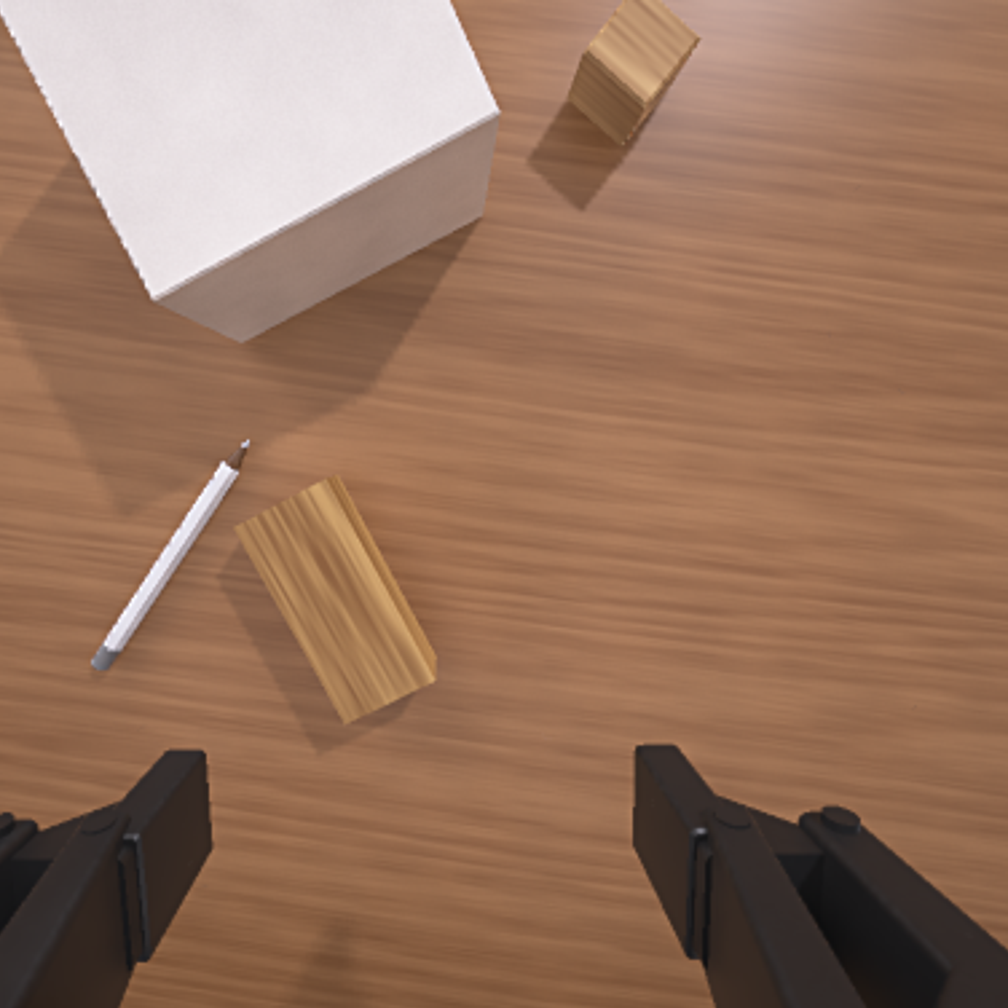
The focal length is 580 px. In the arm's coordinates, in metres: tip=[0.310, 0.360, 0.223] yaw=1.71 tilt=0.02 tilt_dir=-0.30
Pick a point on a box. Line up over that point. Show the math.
Box: pixel (266, 140)
Where the gripper would land: (433, 602)
Error right in the picture ≈ -0.039 m
Error up in the picture ≈ 0.143 m
Picture right, in the arm's axes = (cos(yaw), sin(yaw)) = (cos(1.71), sin(1.71)) = (-0.139, 0.990)
Picture up, in the arm's axes = (-sin(yaw), cos(yaw)) = (-0.990, -0.139)
Move = error right × picture right + error up × picture up = -0.039 × (-0.139, 0.990) + 0.143 × (-0.990, -0.139) = (-0.136, -0.058) m
New position = tip + move = (0.310, 0.360) + (-0.136, -0.058) = (0.174, 0.302) m
Distance to move = √((-0.136)² + (-0.058)²) = 0.148 m
Lined up to begin with (within 0.02 m)? 0.148 ≥ 0.02, so no
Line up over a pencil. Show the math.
Pencil: pixel (170, 561)
Where the gripper would land: (433, 602)
Error right in the picture ≈ -0.103 m
Error up in the picture ≈ 0.021 m
Picture right, in the arm's axes = (cos(yaw), sin(yaw)) = (cos(1.71), sin(1.71)) = (-0.139, 0.990)
Picture up, in the arm's axes = (-sin(yaw), cos(yaw)) = (-0.990, -0.139)
Move = error right × picture right + error up × picture up = -0.103 × (-0.139, 0.990) + 0.021 × (-0.990, -0.139) = (-0.006, -0.105) m
New position = tip + move = (0.310, 0.360) + (-0.006, -0.105) = (0.304, 0.255) m
Distance to move = √((-0.006)² + (-0.105)²) = 0.105 m
Lined up to begin with (within 0.02 m)? 0.105 ≥ 0.02, so no
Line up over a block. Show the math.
Block: pixel (339, 599)
Where the gripper would land: (433, 602)
Error right in the picture ≈ -0.034 m
Error up in the picture ≈ 0.009 m
Picture right, in the arm's axes = (cos(yaw), sin(yaw)) = (cos(1.71), sin(1.71)) = (-0.139, 0.990)
Picture up, in the arm's axes = (-sin(yaw), cos(yaw)) = (-0.990, -0.139)
Move = error right × picture right + error up × picture up = -0.034 × (-0.139, 0.990) + 0.009 × (-0.990, -0.139) = (-0.004, -0.035) m
New position = tip + move = (0.310, 0.360) + (-0.004, -0.035) = (0.306, 0.325) m
Distance to move = √((-0.004)² + (-0.035)²) = 0.035 m
Lined up to begin with (within 0.02 m)? 0.035 ≥ 0.02, so no
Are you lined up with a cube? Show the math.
Cube: pixel (631, 65)
Where the gripper would land: (433, 602)
Error right in the picture ≈ 0.068 m
Error up in the picture ≈ 0.182 m
Picture right, in the arm's axes = (cos(yaw), sin(yaw)) = (cos(1.71), sin(1.71)) = (-0.139, 0.990)
Picture up, in the arm's axes = (-sin(yaw), cos(yaw)) = (-0.990, -0.139)
Move = error right × picture right + error up × picture up = 0.068 × (-0.139, 0.990) + 0.182 × (-0.990, -0.139) = (-0.190, 0.042) m
New position = tip + move = (0.310, 0.360) + (-0.190, 0.042) = (0.120, 0.402) m
Distance to move = √((-0.190)² + 0.042²) = 0.195 m
Lined up (within 0.02 m)? 0.195 ≥ 0.02, so no
